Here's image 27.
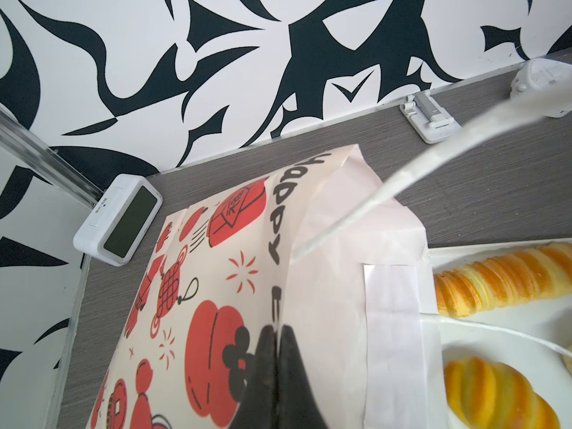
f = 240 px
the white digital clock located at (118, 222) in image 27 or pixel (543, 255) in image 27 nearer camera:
pixel (543, 255) in image 27
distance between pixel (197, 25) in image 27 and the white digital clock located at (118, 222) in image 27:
30 centimeters
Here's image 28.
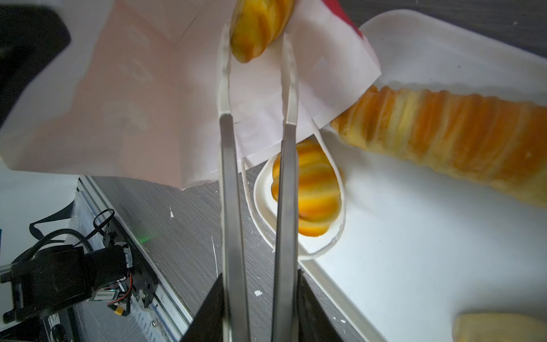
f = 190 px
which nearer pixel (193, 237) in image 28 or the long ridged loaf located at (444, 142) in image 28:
the long ridged loaf located at (444, 142) in image 28
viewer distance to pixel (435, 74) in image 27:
51 centimeters
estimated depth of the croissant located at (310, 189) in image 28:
16 centimeters
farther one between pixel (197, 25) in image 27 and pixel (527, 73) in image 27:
pixel (527, 73) in image 27
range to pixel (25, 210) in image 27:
38 centimeters
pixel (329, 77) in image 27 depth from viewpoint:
46 centimeters
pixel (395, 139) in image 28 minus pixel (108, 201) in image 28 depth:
-30 centimeters
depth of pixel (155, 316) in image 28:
35 centimeters
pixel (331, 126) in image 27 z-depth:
49 centimeters
